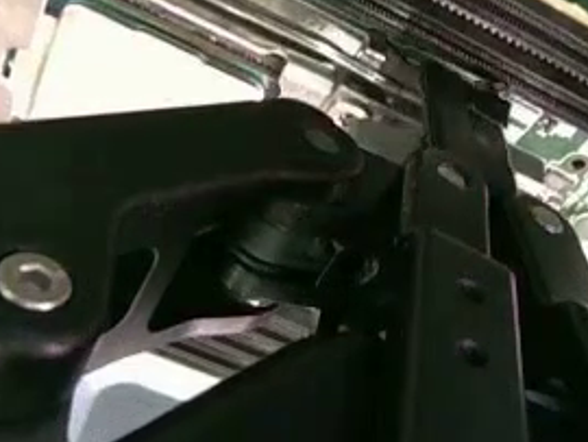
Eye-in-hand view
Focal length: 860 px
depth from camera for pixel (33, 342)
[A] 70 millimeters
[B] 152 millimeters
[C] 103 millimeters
A
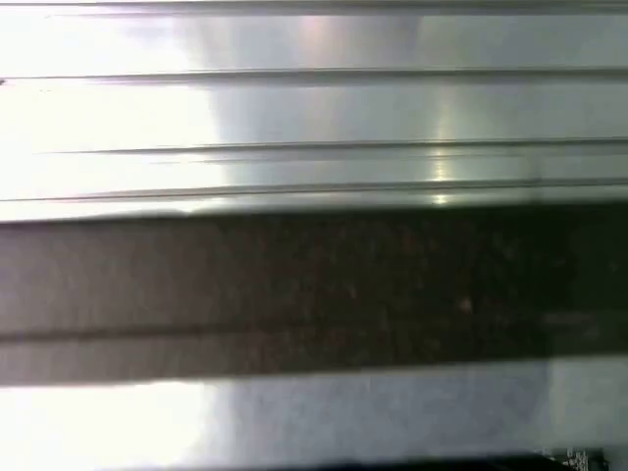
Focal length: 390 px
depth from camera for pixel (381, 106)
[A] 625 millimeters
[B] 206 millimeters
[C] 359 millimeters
B
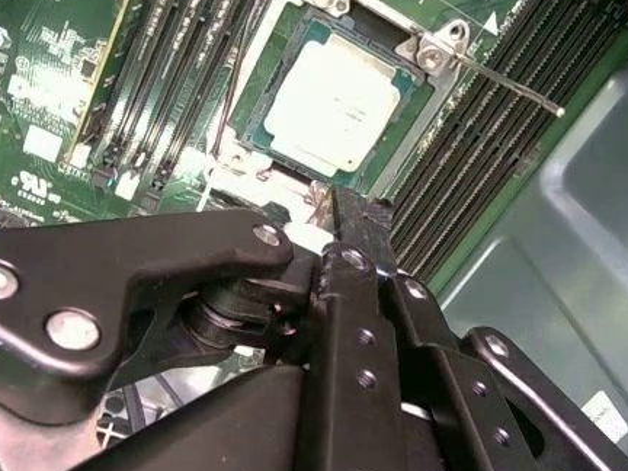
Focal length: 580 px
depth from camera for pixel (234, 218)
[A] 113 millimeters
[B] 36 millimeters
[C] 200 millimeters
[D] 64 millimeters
A
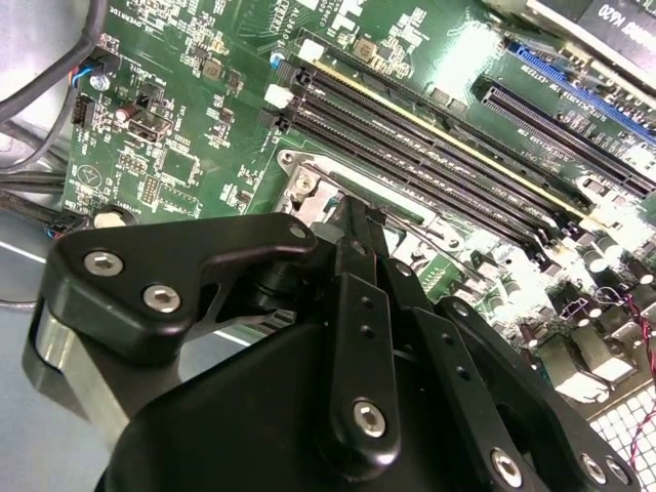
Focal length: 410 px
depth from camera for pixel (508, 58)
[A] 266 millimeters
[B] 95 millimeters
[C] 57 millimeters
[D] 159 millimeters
D
